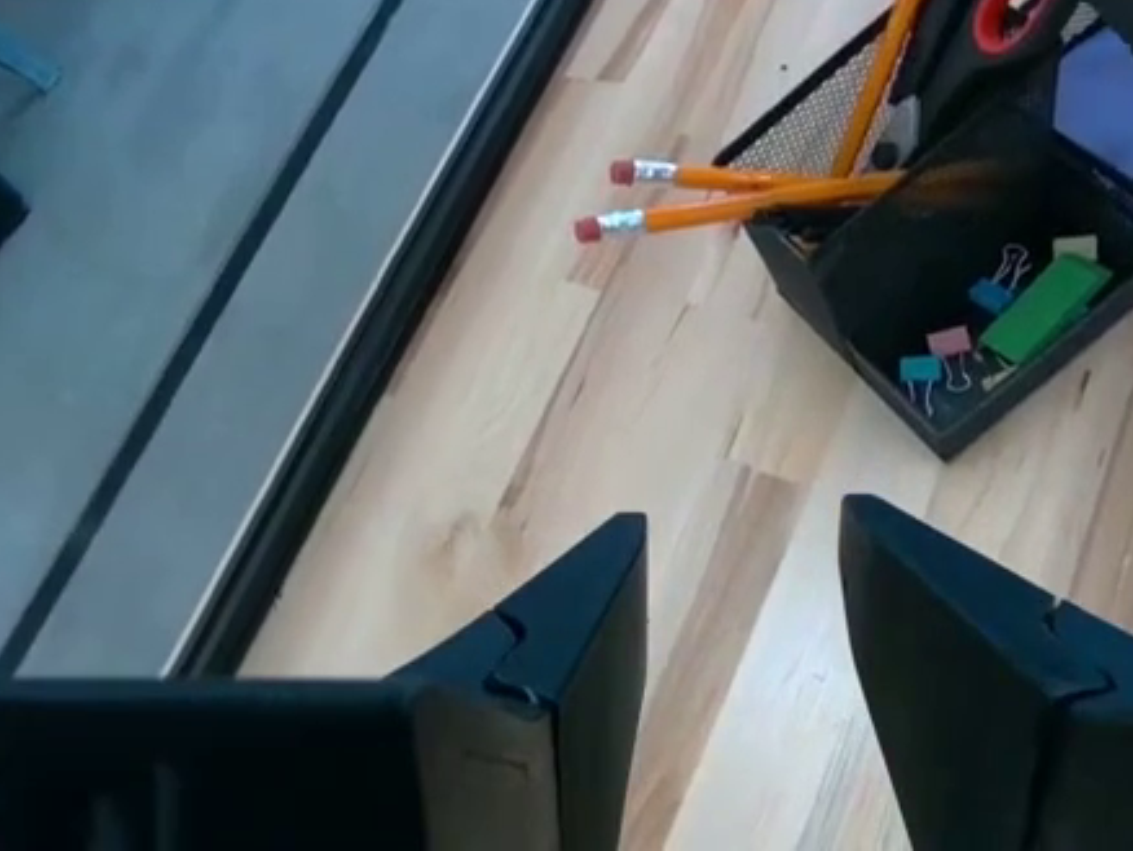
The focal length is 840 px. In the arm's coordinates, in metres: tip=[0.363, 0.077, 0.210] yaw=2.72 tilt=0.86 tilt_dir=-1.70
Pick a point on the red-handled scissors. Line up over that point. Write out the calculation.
Red-handled scissors: at (981, 37)
Where the gripper would land: (903, 710)
Gap right in the picture ≈ 0.056 m
Gap up in the picture ≈ 0.178 m
Picture right, in the arm's axes = (cos(yaw), sin(yaw)) = (cos(2.72), sin(2.72)) = (-0.912, 0.409)
Picture up, in the arm's axes = (-sin(yaw), cos(yaw)) = (-0.409, -0.912)
Move = gap right × picture right + gap up × picture up = 0.056 × (-0.912, 0.409) + 0.178 × (-0.409, -0.912) = (-0.124, -0.139) m
Goal = tip + move = (0.363, 0.077) + (-0.124, -0.139) = (0.239, -0.062) m
Distance to move = √((-0.124)² + (-0.139)²) = 0.186 m
Lined up before moving (within 0.02 m)? 0.186 ≥ 0.02, so no
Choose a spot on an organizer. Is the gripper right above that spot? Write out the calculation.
Organizer: at (878, 267)
Where the gripper would land: (903, 710)
Gap right in the picture ≈ 0.015 m (measured parallel to the ground, though from here the point appears left of the landing spot)
Gap up in the picture ≈ 0.136 m
Picture right, in the arm's axes = (cos(yaw), sin(yaw)) = (cos(2.72), sin(2.72)) = (-0.912, 0.409)
Picture up, in the arm's axes = (-sin(yaw), cos(yaw)) = (-0.409, -0.912)
Move = gap right × picture right + gap up × picture up = 0.015 × (-0.912, 0.409) + 0.136 × (-0.409, -0.912) = (-0.069, -0.118) m
Goal = tip + move = (0.363, 0.077) + (-0.069, -0.118) = (0.294, -0.041) m
Distance to move = √((-0.069)² + (-0.118)²) = 0.137 m
Lined up (within 0.02 m)? 0.137 ≥ 0.02, so no
